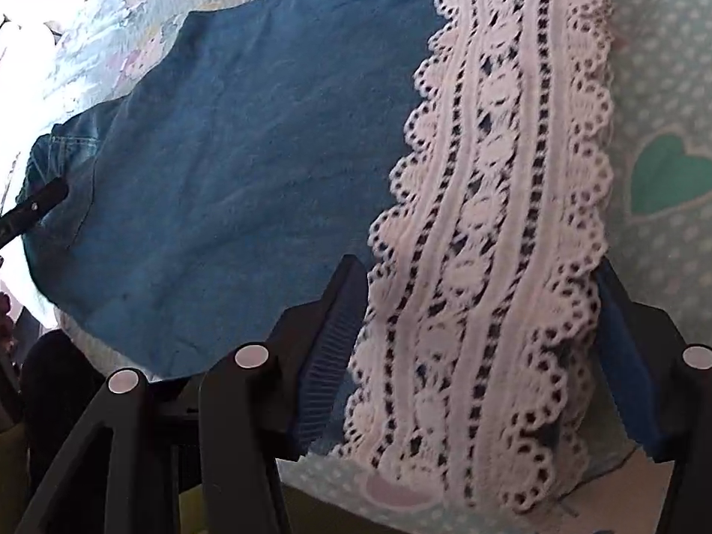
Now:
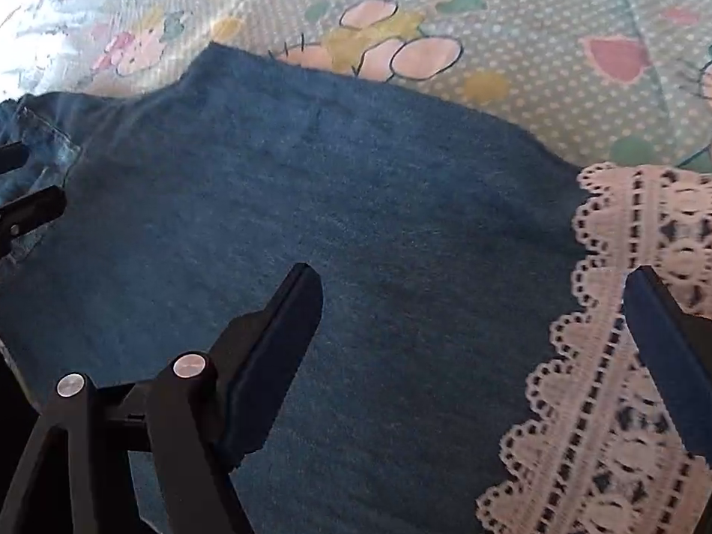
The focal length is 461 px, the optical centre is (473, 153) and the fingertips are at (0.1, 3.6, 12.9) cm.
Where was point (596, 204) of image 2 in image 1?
out of view
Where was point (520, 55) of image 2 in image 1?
out of view
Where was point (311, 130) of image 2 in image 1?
[266, 27]
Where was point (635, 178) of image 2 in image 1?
out of view
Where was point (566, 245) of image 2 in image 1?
[432, 21]
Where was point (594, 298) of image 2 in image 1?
[448, 46]
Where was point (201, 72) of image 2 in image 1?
[188, 35]
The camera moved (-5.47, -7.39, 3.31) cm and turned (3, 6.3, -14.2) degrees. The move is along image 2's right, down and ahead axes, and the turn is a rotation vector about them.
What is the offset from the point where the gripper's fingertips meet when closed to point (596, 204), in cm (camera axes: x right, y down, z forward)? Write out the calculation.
Same point in image 1: out of view, so can't triangulate
Depth ≈ 13.8 cm
Right of the camera = (x - centre x) × depth / focal length = (596 - 473) × 13.8 / 461 = 3.7 cm
Down from the camera = (y - centre y) × depth / focal length = (204 - 153) × 13.8 / 461 = 1.5 cm
Offset = (right, down, depth) - fingertips = (3.7, 1.5, 13.8) - (0.1, 3.6, 12.9) = (3.6, -2.1, 0.9) cm
Between the fingers? maybe
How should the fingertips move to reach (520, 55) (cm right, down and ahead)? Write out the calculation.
Same point in image 1: out of view, so can't triangulate
Depth ≈ 21.2 cm
Right of the camera = (x - centre x) × depth / focal length = (520 - 473) × 21.2 / 461 = 2.2 cm
Down from the camera = (y - centre y) × depth / focal length = (55 - 153) × 21.2 / 461 = -4.5 cm
Offset = (right, down, depth) - fingertips = (2.2, -4.5, 21.2) - (0.1, 3.6, 12.9) = (2.1, -8.1, 8.3) cm
Between the fingers? no
